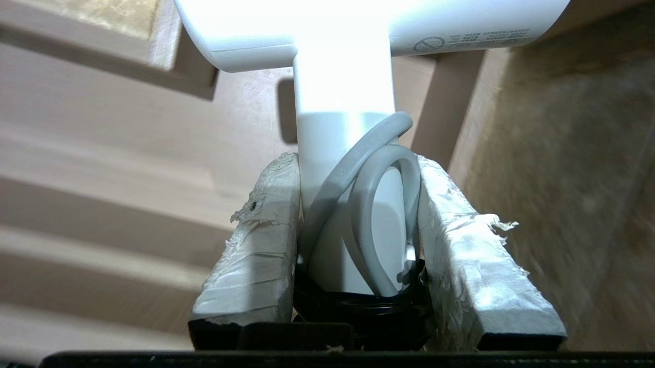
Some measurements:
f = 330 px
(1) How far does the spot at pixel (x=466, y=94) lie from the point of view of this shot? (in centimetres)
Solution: Close to 30.0 cm.
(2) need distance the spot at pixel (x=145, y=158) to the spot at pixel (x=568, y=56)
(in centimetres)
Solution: It comes to 48.9 cm.
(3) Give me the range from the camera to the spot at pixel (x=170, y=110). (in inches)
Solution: Maybe 15.1 in.
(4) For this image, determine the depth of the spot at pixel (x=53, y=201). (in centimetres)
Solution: Depth: 38.3 cm.
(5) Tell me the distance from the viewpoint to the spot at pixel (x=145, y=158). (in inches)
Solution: 15.3 in from the camera.
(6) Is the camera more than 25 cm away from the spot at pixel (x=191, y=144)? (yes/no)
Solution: Yes.
